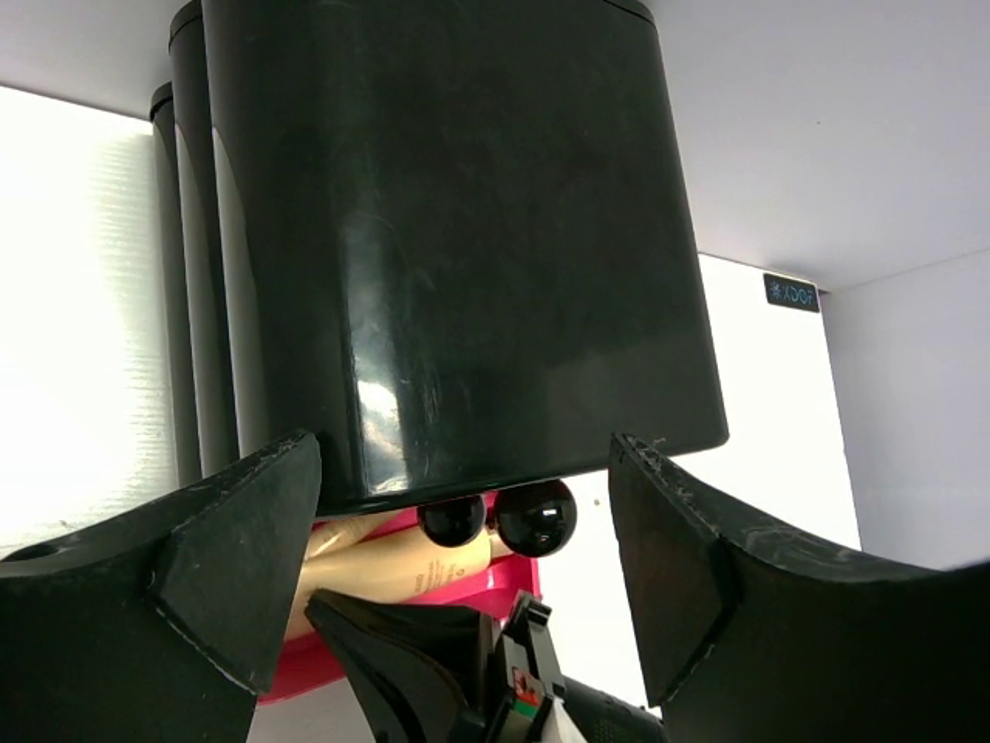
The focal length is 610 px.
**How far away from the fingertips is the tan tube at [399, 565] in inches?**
Looks like 7.3 inches.

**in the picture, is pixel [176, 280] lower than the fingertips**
No.

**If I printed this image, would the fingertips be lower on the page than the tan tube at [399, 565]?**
No.

